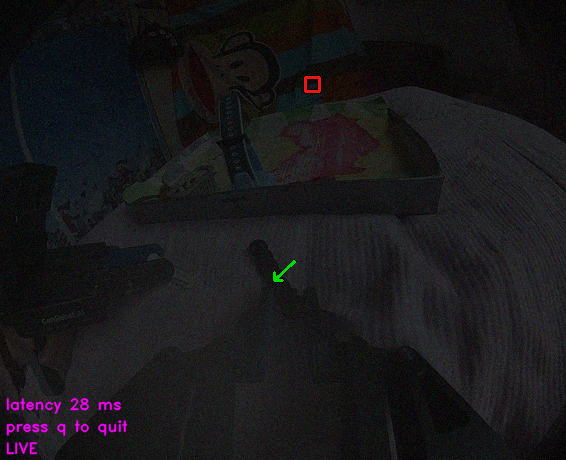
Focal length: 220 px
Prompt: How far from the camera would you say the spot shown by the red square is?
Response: 1035 mm

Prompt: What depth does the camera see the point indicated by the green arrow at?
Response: 123 mm

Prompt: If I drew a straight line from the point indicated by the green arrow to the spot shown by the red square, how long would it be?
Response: 1311 mm

